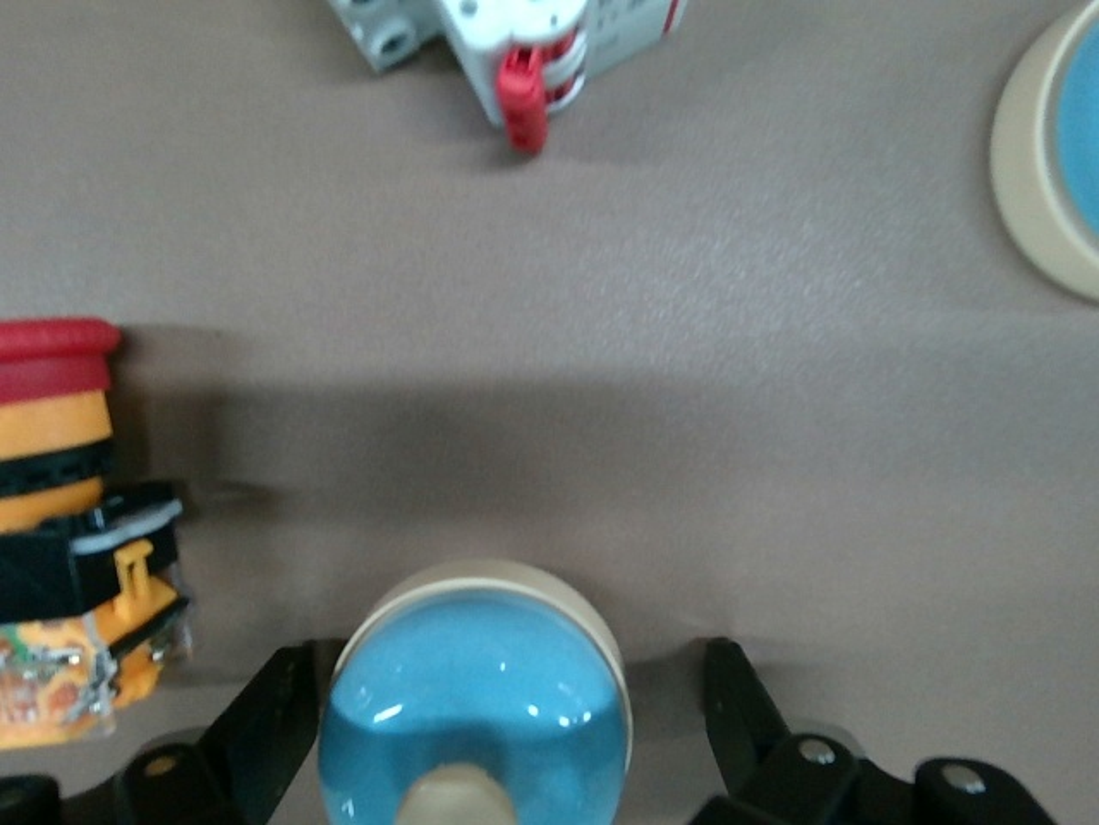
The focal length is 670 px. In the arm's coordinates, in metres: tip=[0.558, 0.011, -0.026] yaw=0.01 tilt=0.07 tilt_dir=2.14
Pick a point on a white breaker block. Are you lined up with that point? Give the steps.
White breaker block: pixel (483, 30)
Spot straight below the gripper: (509, 657)
Error right in the picture ≈ 0.003 m
Error up in the picture ≈ 0.123 m
Picture right, in the arm's axes = (cos(yaw), sin(yaw)) = (cos(0.01), sin(0.01)) = (1.000, 0.010)
Picture up, in the arm's axes = (-sin(yaw), cos(yaw)) = (-0.010, 1.000)
Move = error right * picture right + error up * picture up = 0.003 * (1.000, 0.010) + 0.123 * (-0.010, 1.000) = (0.002, 0.123) m
New position = tip + move = (0.558, 0.011) + (0.002, 0.123) = (0.560, 0.134) m
Length of the move = sqrt(0.002^2 + 0.123^2) = 0.123 m
Lined up (within 0.02 m)? 0.123 >= 0.02, so no
